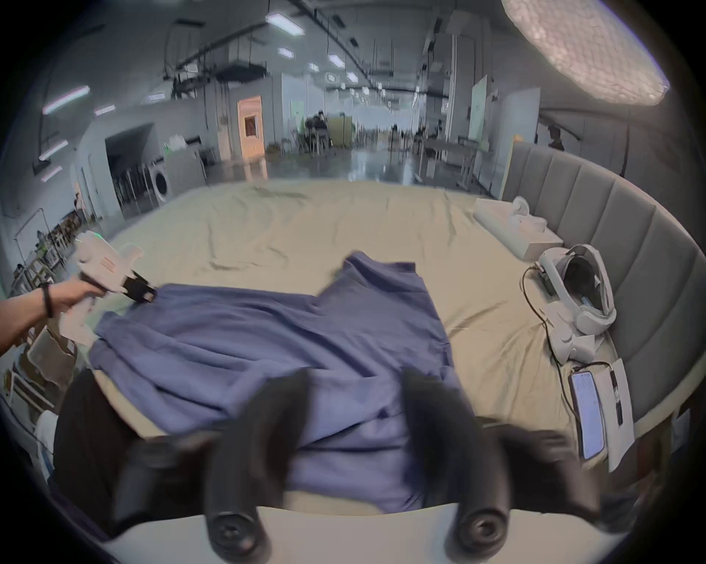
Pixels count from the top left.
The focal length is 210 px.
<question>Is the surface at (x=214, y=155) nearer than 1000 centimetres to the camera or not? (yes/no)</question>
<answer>yes</answer>
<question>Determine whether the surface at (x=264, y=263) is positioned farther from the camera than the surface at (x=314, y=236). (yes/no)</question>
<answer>no</answer>
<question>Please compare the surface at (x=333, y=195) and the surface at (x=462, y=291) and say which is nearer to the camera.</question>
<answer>Closer: the surface at (x=462, y=291)</answer>
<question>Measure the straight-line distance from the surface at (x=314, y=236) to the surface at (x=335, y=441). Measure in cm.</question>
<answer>I'd say 42.9 centimetres.</answer>
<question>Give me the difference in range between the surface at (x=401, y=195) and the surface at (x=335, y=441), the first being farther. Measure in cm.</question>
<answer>I'd say 60.8 centimetres.</answer>
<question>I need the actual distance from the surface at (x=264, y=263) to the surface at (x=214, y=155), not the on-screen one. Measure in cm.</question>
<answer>About 805.5 centimetres apart.</answer>
